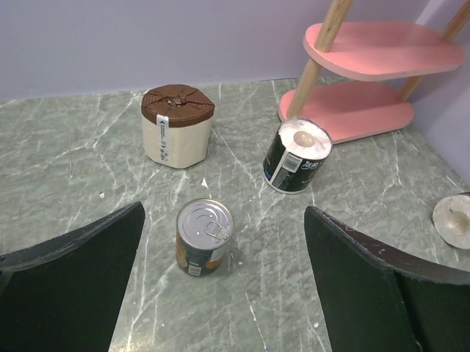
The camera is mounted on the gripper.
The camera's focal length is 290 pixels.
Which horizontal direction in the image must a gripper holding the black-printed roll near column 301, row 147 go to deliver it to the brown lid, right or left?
Left.
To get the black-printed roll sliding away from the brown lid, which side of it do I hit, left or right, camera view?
Left.
